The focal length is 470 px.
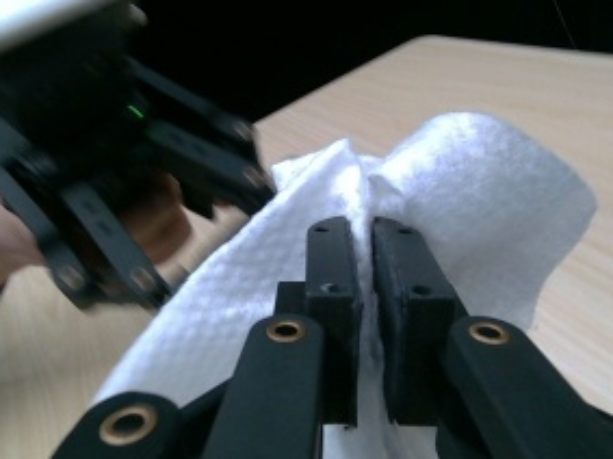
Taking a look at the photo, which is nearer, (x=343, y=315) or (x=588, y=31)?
(x=343, y=315)

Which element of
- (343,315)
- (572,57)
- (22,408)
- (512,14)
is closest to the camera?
(343,315)

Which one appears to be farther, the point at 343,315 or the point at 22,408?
the point at 22,408

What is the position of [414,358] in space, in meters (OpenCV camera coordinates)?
(0.017, 0.020, 0.074)

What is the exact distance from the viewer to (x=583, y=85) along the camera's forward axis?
1.336ft

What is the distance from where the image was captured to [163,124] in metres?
0.18

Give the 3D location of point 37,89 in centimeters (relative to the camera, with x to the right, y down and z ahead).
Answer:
(-8.7, -4.5, 15.1)

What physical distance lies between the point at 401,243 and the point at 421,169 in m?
0.03

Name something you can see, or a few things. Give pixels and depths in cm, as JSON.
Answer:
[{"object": "white wipe", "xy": [460, 200], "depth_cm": 11.4}]

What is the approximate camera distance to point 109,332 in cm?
33.7

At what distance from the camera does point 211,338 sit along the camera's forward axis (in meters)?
0.10

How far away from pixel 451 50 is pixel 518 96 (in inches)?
6.47

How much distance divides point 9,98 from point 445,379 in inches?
5.89

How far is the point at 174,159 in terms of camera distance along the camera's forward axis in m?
0.18

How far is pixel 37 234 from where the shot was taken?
0.15 m

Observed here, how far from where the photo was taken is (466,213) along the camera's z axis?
0.12 metres

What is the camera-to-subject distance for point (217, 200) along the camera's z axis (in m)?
0.20

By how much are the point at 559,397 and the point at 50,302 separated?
0.42 metres
